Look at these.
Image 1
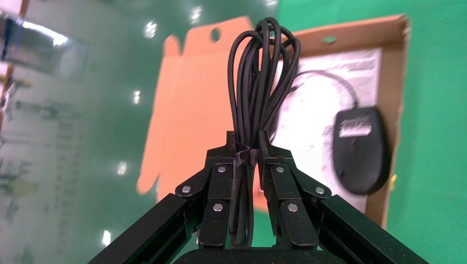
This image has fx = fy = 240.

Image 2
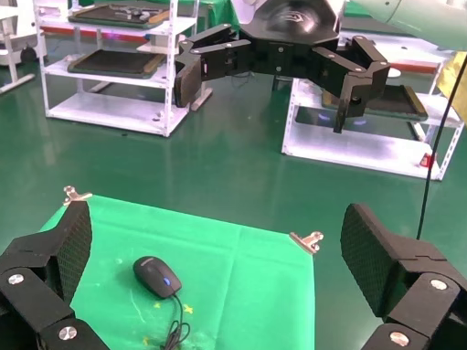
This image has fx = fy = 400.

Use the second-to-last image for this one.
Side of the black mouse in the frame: right.
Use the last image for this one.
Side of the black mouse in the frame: left.
